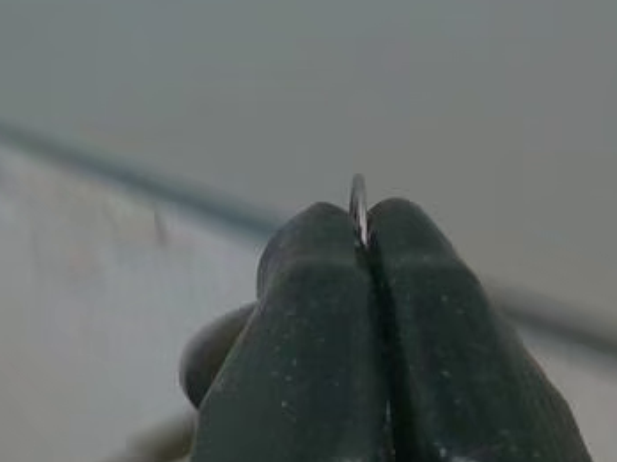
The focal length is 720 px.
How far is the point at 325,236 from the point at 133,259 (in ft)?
0.478

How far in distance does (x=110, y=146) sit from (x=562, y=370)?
0.130m

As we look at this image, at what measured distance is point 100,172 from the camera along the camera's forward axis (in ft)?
0.678

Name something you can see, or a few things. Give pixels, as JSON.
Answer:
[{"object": "key ring", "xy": [357, 206]}]

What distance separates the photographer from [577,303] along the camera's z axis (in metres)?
0.143

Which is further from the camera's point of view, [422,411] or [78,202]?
[78,202]

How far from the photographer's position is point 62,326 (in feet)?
0.836

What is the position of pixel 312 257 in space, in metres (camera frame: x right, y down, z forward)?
(0.000, 0.003, 0.075)

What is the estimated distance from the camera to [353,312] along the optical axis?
0.067m

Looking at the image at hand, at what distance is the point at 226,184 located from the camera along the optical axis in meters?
0.181

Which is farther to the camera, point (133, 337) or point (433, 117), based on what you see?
point (133, 337)

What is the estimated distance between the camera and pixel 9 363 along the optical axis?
11.46 inches

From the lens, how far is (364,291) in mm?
71

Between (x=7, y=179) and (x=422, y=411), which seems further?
(x=7, y=179)

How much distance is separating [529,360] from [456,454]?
0.016 meters

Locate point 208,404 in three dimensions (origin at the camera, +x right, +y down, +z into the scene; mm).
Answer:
(-8, 15, 61)

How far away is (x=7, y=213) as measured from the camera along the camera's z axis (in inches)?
9.65

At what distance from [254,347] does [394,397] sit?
0.043ft
